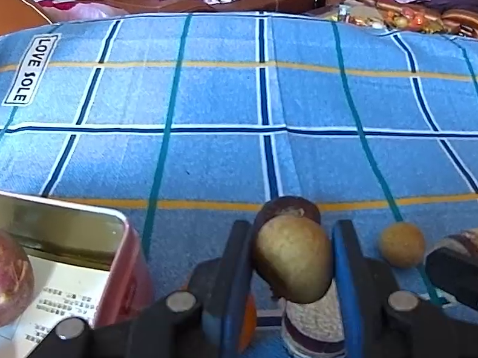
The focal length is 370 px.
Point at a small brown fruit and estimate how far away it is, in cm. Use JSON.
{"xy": [291, 253], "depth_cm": 10.5}
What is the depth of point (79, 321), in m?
0.066
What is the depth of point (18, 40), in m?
0.313
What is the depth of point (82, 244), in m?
0.164
